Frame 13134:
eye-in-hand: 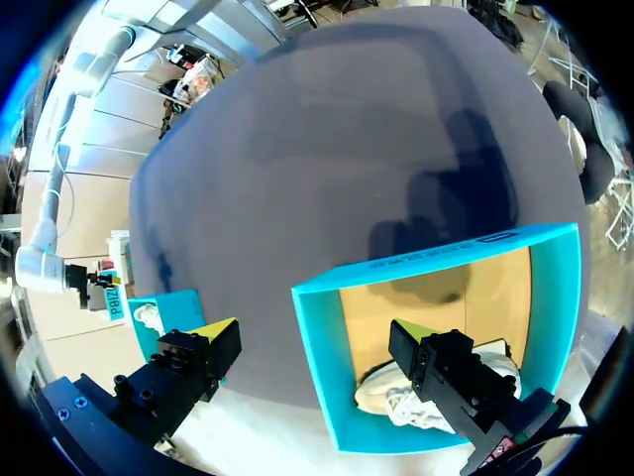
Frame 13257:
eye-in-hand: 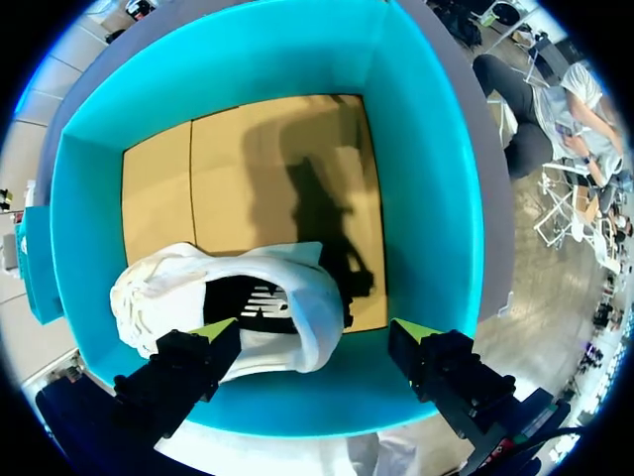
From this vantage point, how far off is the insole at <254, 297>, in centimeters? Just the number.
17.9

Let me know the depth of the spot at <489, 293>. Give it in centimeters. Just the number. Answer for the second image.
22.9

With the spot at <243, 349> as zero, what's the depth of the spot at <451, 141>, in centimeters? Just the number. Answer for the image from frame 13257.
-7.4

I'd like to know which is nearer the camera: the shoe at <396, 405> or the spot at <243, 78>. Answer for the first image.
shoe at <396, 405>

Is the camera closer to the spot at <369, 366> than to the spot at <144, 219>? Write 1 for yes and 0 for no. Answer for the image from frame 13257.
1

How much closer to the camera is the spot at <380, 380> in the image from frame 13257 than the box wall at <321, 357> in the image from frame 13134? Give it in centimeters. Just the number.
10.7

